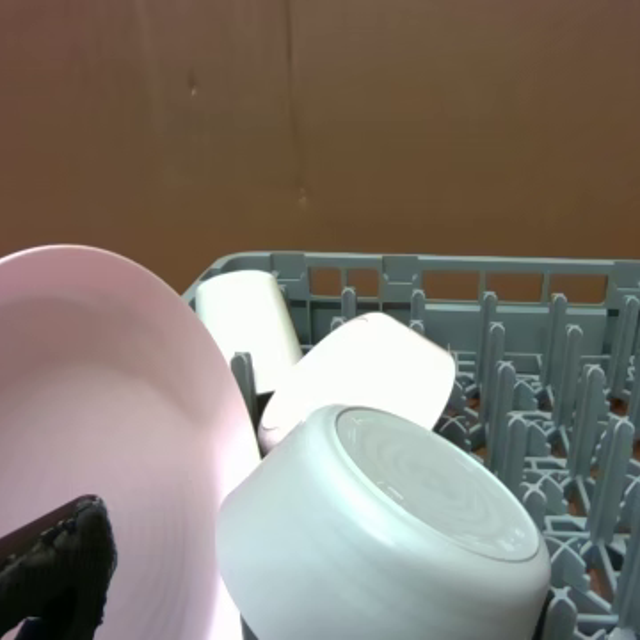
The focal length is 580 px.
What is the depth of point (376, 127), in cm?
56.5
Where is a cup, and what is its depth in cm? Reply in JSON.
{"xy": [381, 544], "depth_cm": 15.8}
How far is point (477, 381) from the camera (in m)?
0.463
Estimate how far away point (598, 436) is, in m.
0.380
